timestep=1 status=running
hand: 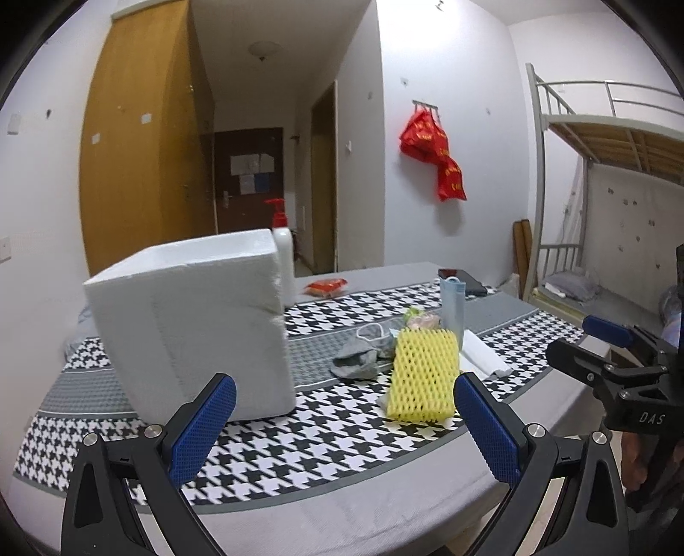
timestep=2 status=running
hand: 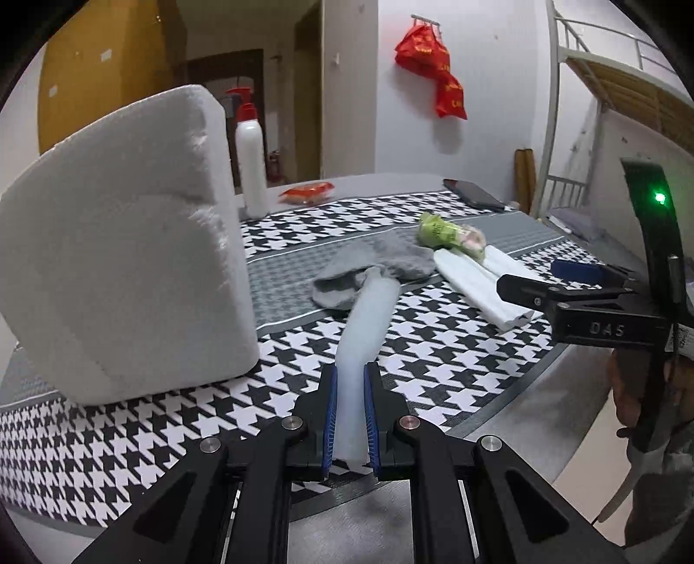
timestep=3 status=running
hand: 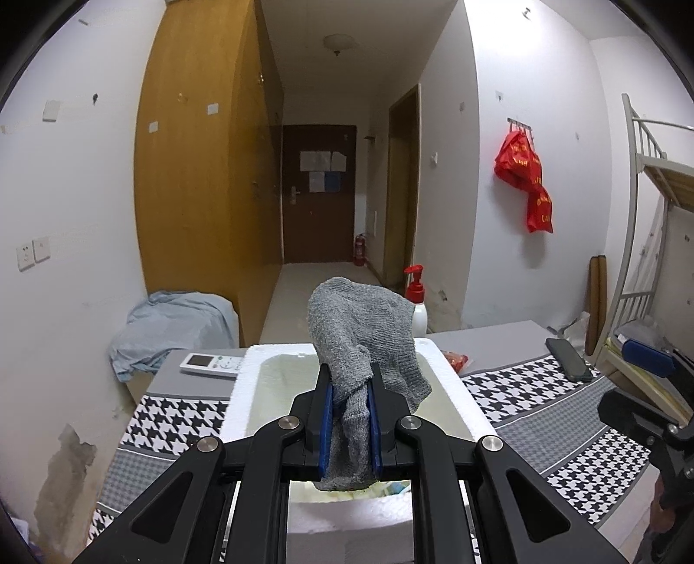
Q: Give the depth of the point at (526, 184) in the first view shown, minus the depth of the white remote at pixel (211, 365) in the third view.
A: 1.43 m
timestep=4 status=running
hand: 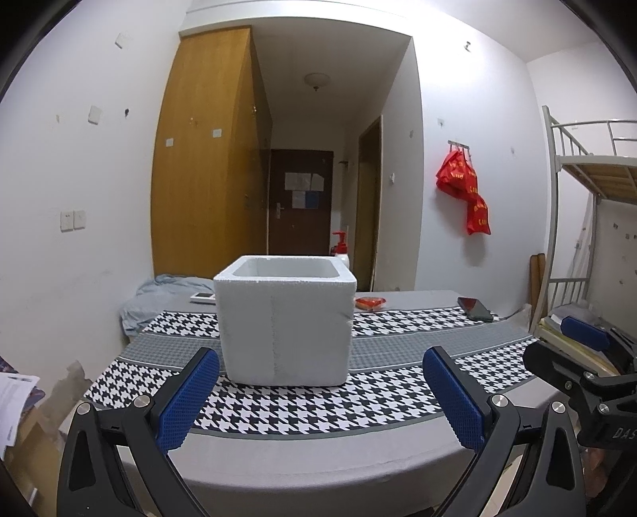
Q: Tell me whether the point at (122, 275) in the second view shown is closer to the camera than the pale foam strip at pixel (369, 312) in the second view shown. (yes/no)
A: yes
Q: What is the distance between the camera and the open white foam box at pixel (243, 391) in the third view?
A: around 0.18 m
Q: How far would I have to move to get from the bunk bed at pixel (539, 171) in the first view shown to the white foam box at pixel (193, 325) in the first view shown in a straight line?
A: around 1.61 m
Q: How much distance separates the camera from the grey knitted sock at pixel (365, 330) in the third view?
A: around 0.13 m
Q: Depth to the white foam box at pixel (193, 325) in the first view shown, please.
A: around 0.18 m
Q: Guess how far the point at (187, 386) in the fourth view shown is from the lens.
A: around 0.08 m
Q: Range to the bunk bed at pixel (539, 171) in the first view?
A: around 1.01 m
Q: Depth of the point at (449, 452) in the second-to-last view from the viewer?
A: around 0.06 m
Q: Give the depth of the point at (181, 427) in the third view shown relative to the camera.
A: around 0.31 m
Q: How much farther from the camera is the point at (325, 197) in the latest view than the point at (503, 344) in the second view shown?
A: 3.81 m
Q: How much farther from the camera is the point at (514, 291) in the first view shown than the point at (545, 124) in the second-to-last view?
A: 0.88 m
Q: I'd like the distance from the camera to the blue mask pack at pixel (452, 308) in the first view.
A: around 0.30 m
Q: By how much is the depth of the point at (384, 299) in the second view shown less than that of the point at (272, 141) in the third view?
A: 2.24 m
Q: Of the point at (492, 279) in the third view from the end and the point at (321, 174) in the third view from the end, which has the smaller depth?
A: the point at (492, 279) in the third view from the end
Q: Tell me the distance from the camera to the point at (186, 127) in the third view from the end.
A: around 0.07 m
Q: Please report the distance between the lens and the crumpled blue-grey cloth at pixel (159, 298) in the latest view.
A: around 1.23 m
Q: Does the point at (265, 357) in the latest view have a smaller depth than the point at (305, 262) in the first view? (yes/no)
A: yes
